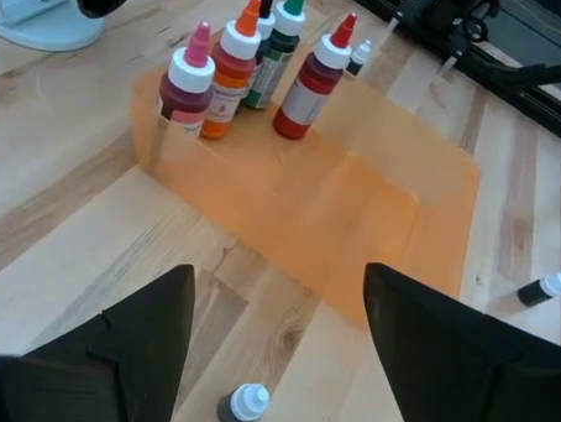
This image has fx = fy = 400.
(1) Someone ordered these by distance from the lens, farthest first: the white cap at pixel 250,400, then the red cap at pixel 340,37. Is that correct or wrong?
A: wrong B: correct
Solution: A
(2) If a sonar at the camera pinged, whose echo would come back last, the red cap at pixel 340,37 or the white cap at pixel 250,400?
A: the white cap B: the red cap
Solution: B
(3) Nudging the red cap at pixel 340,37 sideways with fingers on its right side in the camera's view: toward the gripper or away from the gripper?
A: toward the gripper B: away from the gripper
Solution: A
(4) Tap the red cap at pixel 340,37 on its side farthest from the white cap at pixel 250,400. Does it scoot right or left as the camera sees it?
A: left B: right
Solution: A
